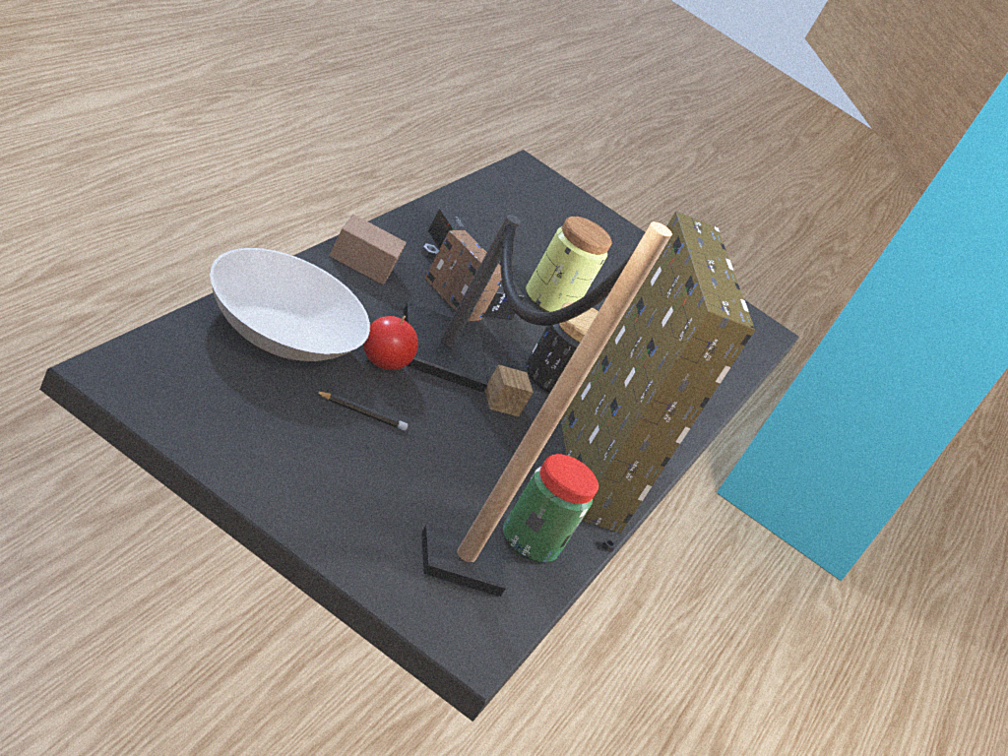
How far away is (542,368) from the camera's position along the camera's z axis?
6.022 ft

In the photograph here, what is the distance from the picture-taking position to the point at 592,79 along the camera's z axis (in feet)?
16.397

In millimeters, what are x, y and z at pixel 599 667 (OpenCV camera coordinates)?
(163, 494, 2607)

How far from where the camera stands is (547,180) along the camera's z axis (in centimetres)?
236.3

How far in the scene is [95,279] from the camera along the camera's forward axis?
2.844 m

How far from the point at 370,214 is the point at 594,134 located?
4.137 feet

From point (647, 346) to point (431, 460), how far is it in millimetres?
261

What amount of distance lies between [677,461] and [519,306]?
38.4cm

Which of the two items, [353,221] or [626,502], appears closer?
[626,502]

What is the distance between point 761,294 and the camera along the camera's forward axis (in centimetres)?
421.0

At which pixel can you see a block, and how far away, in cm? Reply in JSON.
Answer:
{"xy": [508, 391], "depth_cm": 174.9}

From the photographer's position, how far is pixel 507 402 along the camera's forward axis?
69.23 inches

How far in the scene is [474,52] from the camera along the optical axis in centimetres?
470.1

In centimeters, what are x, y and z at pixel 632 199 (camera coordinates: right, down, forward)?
(36.4, -50.6, 433.6)

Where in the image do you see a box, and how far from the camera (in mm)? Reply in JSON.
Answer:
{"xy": [658, 370], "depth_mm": 1589}

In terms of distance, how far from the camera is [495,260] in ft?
5.702

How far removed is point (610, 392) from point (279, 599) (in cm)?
89.7

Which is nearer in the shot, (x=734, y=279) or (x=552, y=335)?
(x=734, y=279)

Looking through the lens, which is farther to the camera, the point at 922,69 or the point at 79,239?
the point at 922,69
